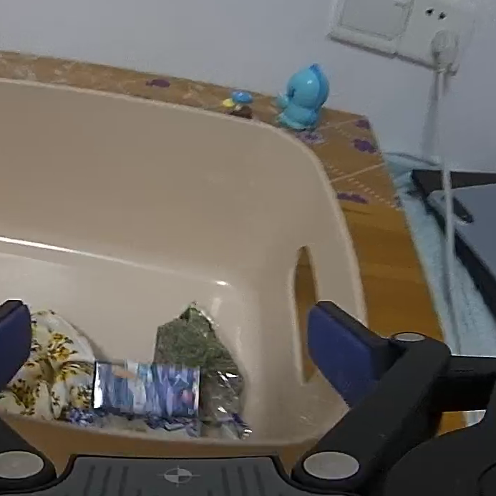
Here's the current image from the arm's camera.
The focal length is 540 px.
which direction in depth does the blue-patterned tissue pack travel to get to the beige plastic bin at (110, 212): farther from the camera or closer to it?
Answer:
farther
When the blue-patterned tissue pack is moved to the beige plastic bin at (110, 212), is the motion up or down in the image?
Answer:
up
Does the beige plastic bin at (110, 212) need to be pushed right or left to be horizontally centred in the photo?
Answer:
right
